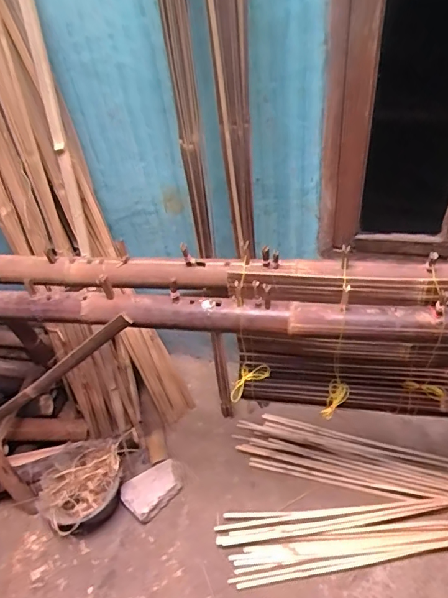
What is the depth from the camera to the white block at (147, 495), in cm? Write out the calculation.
Opposite edges: (127, 509), (175, 463)
True size across the line of sight ≈ 22.2 cm
Apparent size = √((175 - 127)² + (509 - 463)²) = 66 px
Focal length ≈ 460 px
Distance = focal length × true size / apparent size = 460 × 22.2 / 66 = 154.7 cm
